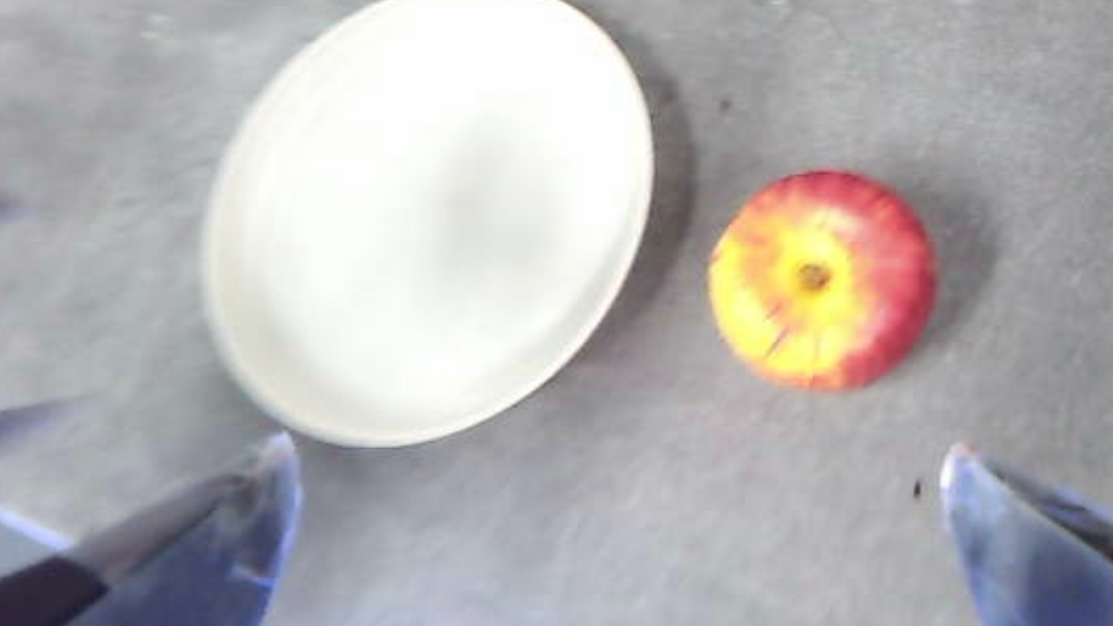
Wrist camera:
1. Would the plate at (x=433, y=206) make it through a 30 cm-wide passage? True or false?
True.
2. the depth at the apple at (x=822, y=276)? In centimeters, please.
Roughly 28.7 cm.
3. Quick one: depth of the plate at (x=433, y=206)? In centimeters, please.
The camera is 41.1 cm from the plate at (x=433, y=206).
